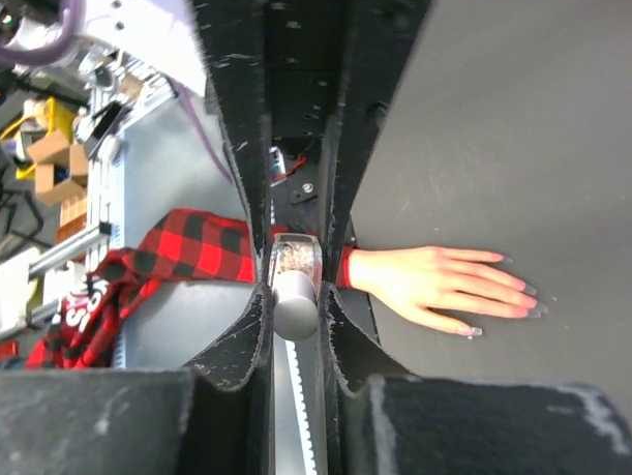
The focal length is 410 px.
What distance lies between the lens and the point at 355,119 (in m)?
0.139

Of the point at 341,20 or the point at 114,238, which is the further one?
the point at 114,238

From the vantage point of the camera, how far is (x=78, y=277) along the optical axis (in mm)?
827

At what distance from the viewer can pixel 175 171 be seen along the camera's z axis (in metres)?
0.756

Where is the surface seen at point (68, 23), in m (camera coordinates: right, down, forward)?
(-0.235, -0.203, 0.377)

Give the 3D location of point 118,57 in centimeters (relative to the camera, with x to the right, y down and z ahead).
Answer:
(-45.5, -41.4, 91.8)

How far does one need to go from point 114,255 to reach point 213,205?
0.192 m

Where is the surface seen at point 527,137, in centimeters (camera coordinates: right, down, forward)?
(23.7, -11.3, 45.5)

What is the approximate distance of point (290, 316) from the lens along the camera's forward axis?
0.358ft

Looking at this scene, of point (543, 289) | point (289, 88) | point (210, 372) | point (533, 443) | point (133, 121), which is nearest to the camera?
point (533, 443)

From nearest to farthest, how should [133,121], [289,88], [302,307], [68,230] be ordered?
[302,307]
[289,88]
[133,121]
[68,230]

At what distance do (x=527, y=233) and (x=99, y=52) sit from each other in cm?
83.1

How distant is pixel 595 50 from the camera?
1.443ft

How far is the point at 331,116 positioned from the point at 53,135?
2612mm

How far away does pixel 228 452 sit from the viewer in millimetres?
35

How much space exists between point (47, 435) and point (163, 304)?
0.701m

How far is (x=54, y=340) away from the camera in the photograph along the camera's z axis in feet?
2.307

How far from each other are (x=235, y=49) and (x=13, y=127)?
2.977 m

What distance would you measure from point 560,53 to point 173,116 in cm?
65.8

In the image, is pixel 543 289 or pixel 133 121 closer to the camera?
pixel 543 289

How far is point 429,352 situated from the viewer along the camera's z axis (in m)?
0.453

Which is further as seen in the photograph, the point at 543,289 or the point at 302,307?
the point at 543,289

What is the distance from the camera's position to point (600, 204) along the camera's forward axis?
40.4 cm
